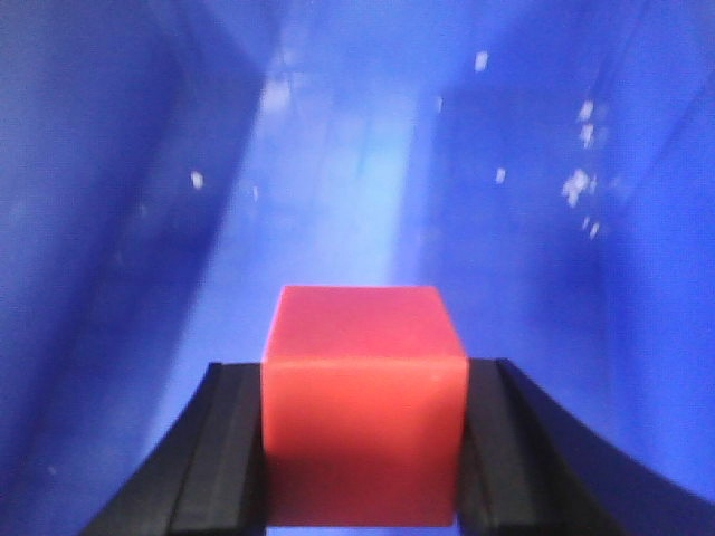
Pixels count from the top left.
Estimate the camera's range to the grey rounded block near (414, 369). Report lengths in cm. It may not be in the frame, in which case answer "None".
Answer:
None
Can you tell how far the white-flecked bin floor near (369, 168) is from the camera? Report lengths in cm. It may not be in the frame, in which case answer "None".
Answer:
Around 38.0cm.
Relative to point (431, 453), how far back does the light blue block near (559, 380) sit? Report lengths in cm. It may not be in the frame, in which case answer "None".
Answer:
None
I need to know: is point (158, 170) over 20cm from the camera? Write 1 for yes and 0 for no.
Answer:
1
